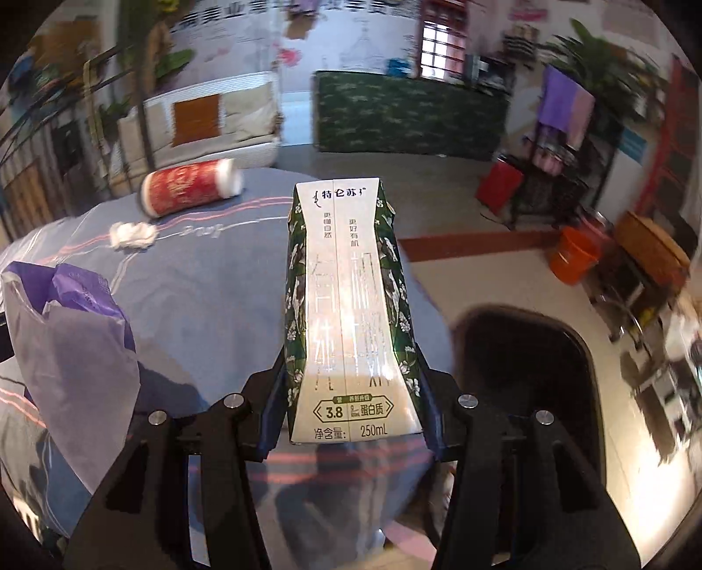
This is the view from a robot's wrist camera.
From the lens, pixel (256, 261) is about 0.295 m away.
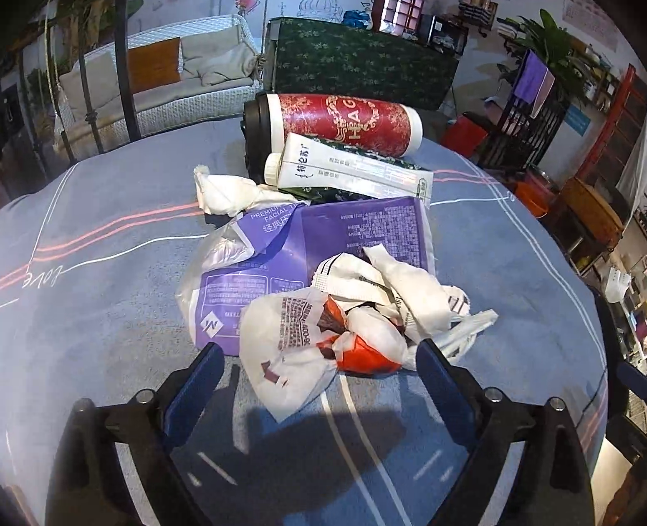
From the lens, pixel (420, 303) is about 0.130 m away.
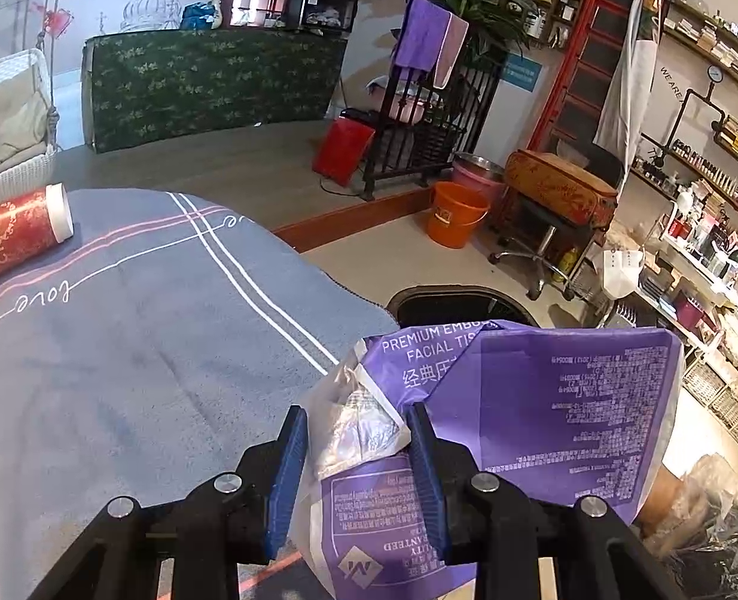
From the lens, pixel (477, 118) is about 2.124 m away.
